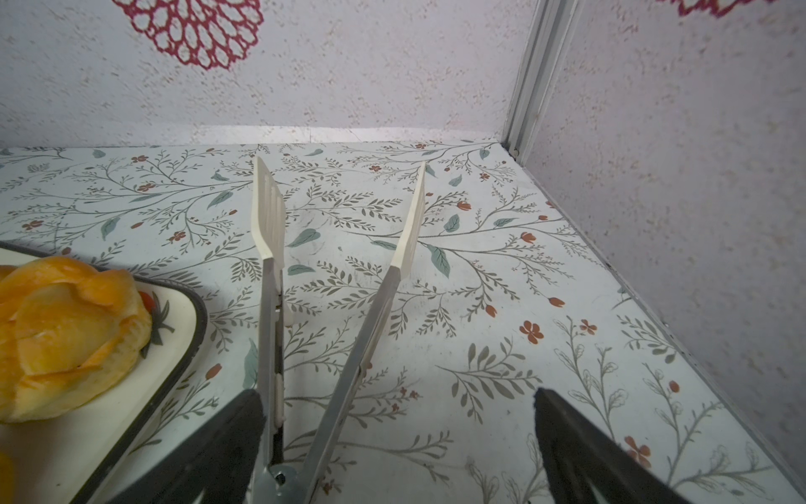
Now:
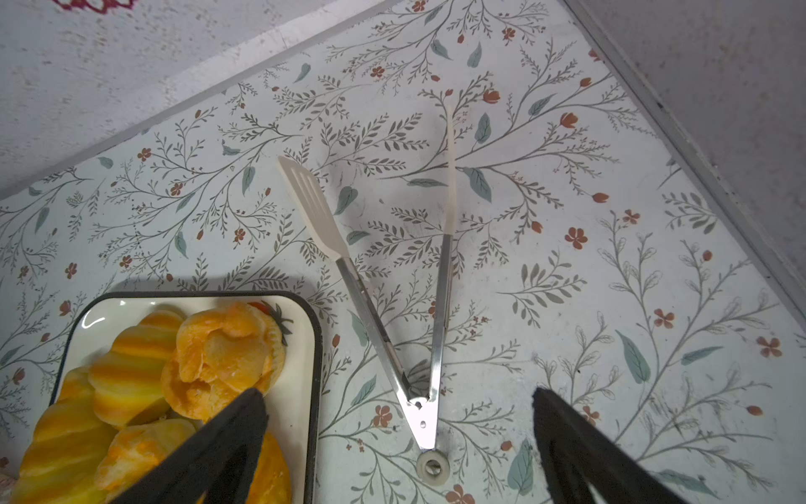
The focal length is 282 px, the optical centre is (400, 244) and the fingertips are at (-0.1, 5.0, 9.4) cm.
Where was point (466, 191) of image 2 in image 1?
[426, 262]
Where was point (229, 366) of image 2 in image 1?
[45, 321]
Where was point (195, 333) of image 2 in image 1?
[39, 275]
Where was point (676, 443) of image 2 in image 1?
out of view
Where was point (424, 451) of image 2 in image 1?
out of view
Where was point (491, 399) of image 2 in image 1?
out of view
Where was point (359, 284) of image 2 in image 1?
[277, 299]
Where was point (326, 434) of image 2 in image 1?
out of view
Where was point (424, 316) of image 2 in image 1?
[340, 370]
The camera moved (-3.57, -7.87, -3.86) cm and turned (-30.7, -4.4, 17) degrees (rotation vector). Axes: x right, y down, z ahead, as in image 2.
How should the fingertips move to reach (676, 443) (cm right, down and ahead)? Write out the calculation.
Same point in image 1: out of view, so can't triangulate
Estimated depth ≈ 19.1 cm
Right of the camera ≈ 18.8 cm
Down from the camera ≈ 12.7 cm
From the fingertips = (right, down, depth) - fingertips = (18.8, 12.7, 19.1) - (-0.1, 5.0, 9.4) = (18.9, 7.7, 9.7) cm
Between the fingers? no
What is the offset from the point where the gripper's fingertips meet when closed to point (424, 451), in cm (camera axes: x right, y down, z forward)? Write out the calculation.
Same point in image 1: out of view, so can't triangulate
Estimated depth ≈ 20.4 cm
Right of the camera ≈ 1.8 cm
Down from the camera ≈ 14.0 cm
From the fingertips = (right, down, depth) - fingertips = (1.8, 14.0, 20.4) - (-0.1, 5.0, 9.4) = (1.9, 9.0, 11.0) cm
Between the fingers? no
